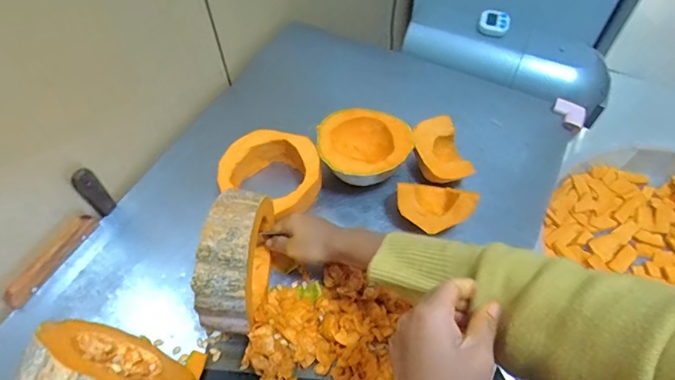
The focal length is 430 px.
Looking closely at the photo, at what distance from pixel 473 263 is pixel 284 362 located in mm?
264

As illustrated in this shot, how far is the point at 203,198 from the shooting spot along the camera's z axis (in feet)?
2.249

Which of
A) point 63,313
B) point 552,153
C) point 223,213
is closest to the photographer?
point 223,213

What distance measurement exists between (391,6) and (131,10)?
0.975 m

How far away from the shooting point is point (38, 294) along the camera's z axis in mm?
600

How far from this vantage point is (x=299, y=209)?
0.629 metres

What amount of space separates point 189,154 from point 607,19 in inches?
52.31

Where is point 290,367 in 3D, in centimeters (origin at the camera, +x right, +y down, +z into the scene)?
(-5.5, 20.7, 50.3)

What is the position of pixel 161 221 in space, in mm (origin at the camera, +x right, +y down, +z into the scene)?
(-273, 48, 667)

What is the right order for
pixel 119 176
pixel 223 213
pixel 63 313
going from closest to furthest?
pixel 223 213, pixel 63 313, pixel 119 176

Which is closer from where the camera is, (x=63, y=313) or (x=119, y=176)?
(x=63, y=313)

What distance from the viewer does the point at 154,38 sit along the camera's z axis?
672 mm

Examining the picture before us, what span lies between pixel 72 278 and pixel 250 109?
633mm

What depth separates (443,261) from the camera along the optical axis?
38.5 centimetres

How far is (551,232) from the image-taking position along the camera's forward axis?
0.776m

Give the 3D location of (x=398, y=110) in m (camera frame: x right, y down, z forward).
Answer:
(0.135, -0.176, 0.955)

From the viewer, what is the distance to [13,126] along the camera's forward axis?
1.859 ft

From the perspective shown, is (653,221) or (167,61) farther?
(653,221)

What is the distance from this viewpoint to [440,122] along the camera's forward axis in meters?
0.685

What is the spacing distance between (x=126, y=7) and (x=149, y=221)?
31.7 centimetres

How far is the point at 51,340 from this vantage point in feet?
1.374

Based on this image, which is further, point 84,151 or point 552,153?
point 552,153

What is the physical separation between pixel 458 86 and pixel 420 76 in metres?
0.092
